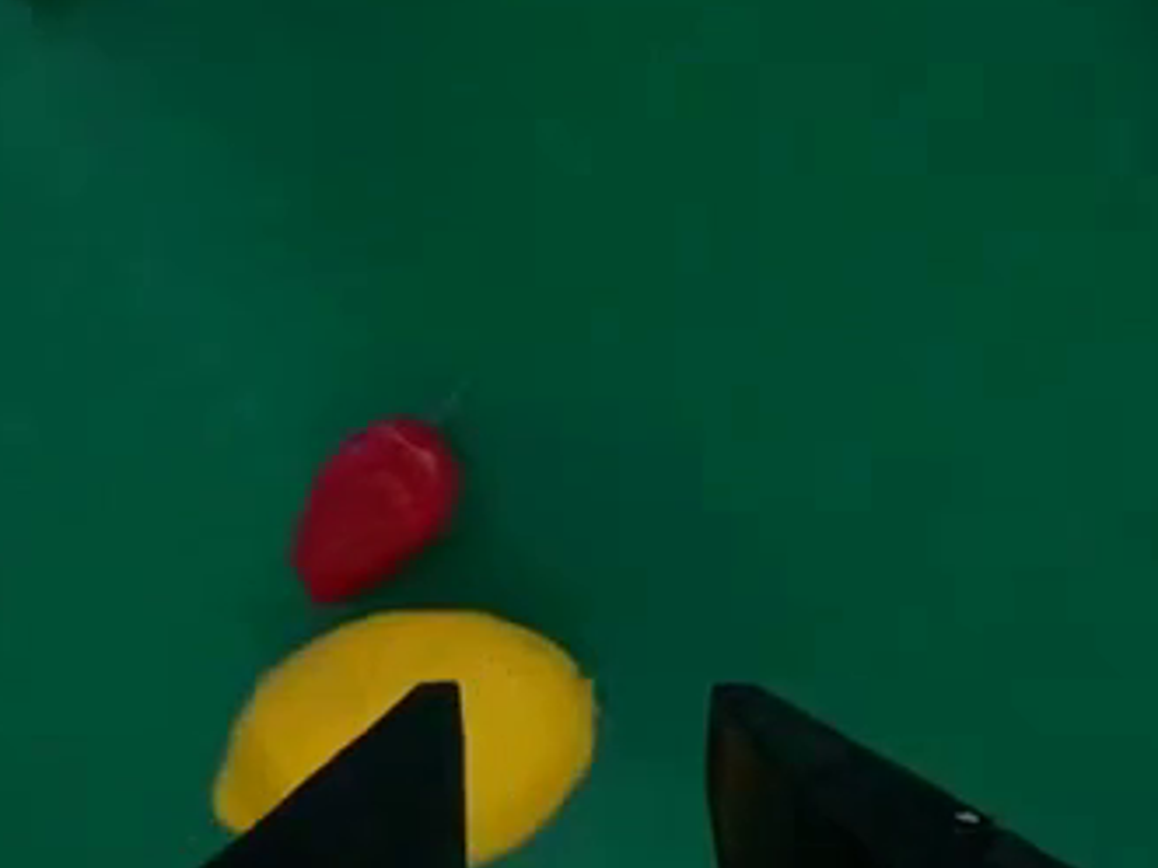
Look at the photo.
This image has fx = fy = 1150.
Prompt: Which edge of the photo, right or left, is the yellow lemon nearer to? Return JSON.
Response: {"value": "left"}

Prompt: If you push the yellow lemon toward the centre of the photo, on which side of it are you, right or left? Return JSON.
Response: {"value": "left"}

